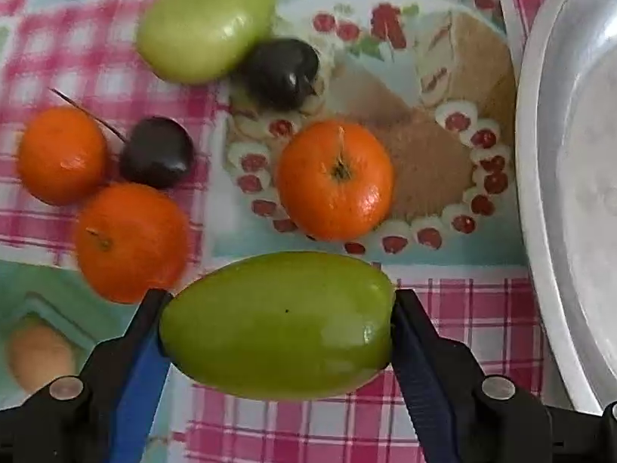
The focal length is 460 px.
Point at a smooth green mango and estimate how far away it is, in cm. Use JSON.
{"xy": [293, 324], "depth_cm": 9.6}
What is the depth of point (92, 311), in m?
0.165
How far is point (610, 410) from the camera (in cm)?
6.3
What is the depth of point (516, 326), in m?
0.139
